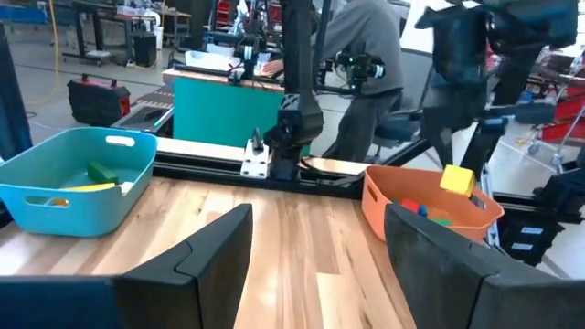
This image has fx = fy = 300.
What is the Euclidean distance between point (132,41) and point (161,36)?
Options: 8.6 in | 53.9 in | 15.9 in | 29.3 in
15.9 in
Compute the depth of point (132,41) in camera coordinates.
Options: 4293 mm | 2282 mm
4293 mm
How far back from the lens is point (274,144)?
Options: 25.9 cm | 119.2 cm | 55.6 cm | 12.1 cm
55.6 cm
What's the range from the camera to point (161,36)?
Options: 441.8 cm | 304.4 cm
441.8 cm
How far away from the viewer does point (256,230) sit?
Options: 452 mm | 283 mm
452 mm
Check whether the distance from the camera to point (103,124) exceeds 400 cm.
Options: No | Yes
No
